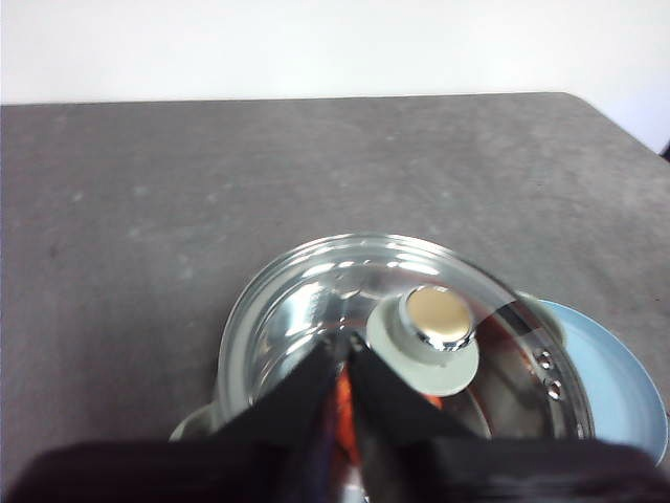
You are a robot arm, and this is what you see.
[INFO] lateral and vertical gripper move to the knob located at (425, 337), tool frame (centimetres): right: 4.4, down: 6.0
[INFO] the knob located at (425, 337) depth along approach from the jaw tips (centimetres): 10.7
